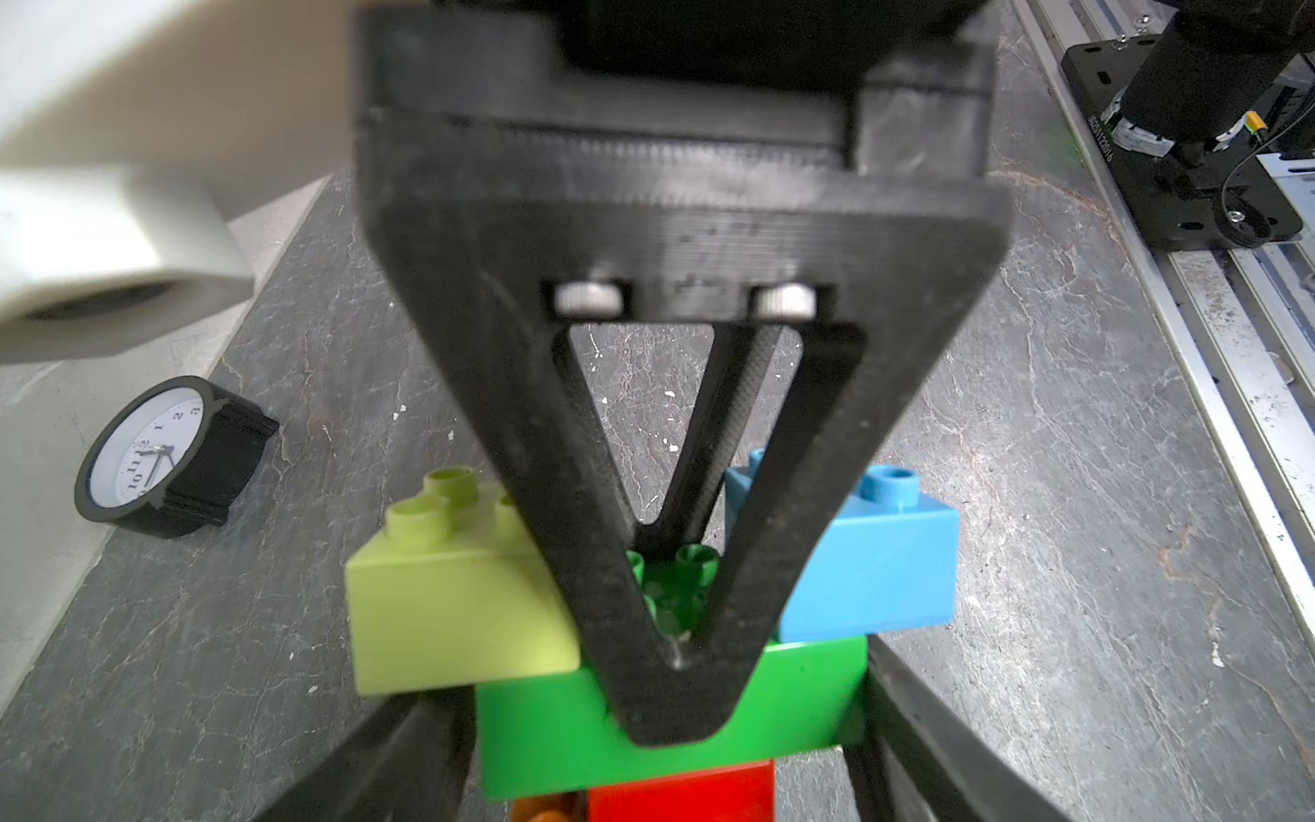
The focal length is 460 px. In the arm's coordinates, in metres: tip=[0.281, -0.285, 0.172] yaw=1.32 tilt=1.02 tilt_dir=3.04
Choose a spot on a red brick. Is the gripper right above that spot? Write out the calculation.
Red brick: at (683, 792)
Going straight down, the gripper lands at: (656, 653)
Error right in the image ≈ 0.007 m
Error up in the image ≈ -0.019 m
Image right, in the arm's axes = (cos(yaw), sin(yaw)) = (cos(1.32), sin(1.32)) = (0.248, 0.969)
Image up, in the arm's axes = (-sin(yaw), cos(yaw)) = (-0.969, 0.248)
Move = error right * image right + error up * image up = 0.007 * (0.248, 0.969) + (-0.019) * (-0.969, 0.248) = (0.020, 0.002) m
Target = tip + move = (0.281, -0.285) + (0.020, 0.002) = (0.301, -0.283) m
Distance to move = sqrt(0.020^2 + 0.002^2) = 0.02010 m
Lined up (within 0.02 m)? 0.02010 >= 0.02, so no
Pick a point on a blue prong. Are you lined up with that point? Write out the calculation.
Blue prong: at (868, 563)
Going straight down, the gripper lands at: (656, 653)
Error right in the image ≈ 0.040 m
Error up in the image ≈ 0.010 m
Image right, in the arm's axes = (cos(yaw), sin(yaw)) = (cos(1.32), sin(1.32)) = (0.248, 0.969)
Image up, in the arm's axes = (-sin(yaw), cos(yaw)) = (-0.969, 0.248)
Move = error right * image right + error up * image up = 0.040 * (0.248, 0.969) + 0.010 * (-0.969, 0.248) = (0.000, 0.041) m
Target = tip + move = (0.281, -0.285) + (0.000, 0.041) = (0.281, -0.244) m
Distance to move = sqrt(0.000^2 + 0.041^2) = 0.041 m
Lined up (within 0.02 m)? 0.041 >= 0.02, so no
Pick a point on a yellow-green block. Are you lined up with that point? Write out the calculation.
Yellow-green block: at (457, 597)
Going straight down, the gripper lands at: (656, 653)
Error right in the image ≈ -0.019 m
Error up in the image ≈ 0.005 m
Image right, in the arm's axes = (cos(yaw), sin(yaw)) = (cos(1.32), sin(1.32)) = (0.248, 0.969)
Image up, in the arm's axes = (-sin(yaw), cos(yaw)) = (-0.969, 0.248)
Move = error right * image right + error up * image up = -0.019 * (0.248, 0.969) + 0.005 * (-0.969, 0.248) = (-0.010, -0.017) m
Target = tip + move = (0.281, -0.285) + (-0.010, -0.017) = (0.271, -0.302) m
Distance to move = sqrt((-0.010)^2 + (-0.017)^2) = 0.01972 m
Lined up (within 0.02 m)? 0.01972 < 0.02, so yes
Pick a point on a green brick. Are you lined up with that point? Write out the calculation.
Green brick: at (803, 690)
Going straight down, the gripper lands at: (656, 653)
Error right in the image ≈ 0.027 m
Error up in the image ≈ -0.005 m
Image right, in the arm's axes = (cos(yaw), sin(yaw)) = (cos(1.32), sin(1.32)) = (0.248, 0.969)
Image up, in the arm's axes = (-sin(yaw), cos(yaw)) = (-0.969, 0.248)
Move = error right * image right + error up * image up = 0.027 * (0.248, 0.969) + (-0.005) * (-0.969, 0.248) = (0.012, 0.025) m
Target = tip + move = (0.281, -0.285) + (0.012, 0.025) = (0.293, -0.260) m
Distance to move = sqrt(0.012^2 + 0.025^2) = 0.028 m
Lined up (within 0.02 m)? 0.028 >= 0.02, so no
